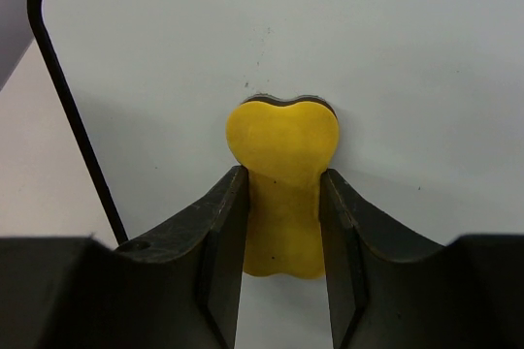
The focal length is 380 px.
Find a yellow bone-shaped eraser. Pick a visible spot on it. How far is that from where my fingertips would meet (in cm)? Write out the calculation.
Where the fingertips would meet: pixel (277, 171), depth: about 14.9 cm
Yellow bone-shaped eraser: pixel (283, 141), depth: about 13.5 cm
Ahead = object depth - fingertip depth = 13.5 - 14.9 = -1.4 cm
Right of the fingertips: about 0.2 cm
Down from the fingertips: about -1.2 cm
Total distance = sqrt(ahead^2 + right^2 + down^2) = sqrt((-1.4)^2 + 0.2^2 + (-1.2)^2) = 1.9 cm
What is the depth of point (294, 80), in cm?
14.3
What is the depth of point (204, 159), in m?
0.151
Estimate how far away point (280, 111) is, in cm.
13.4
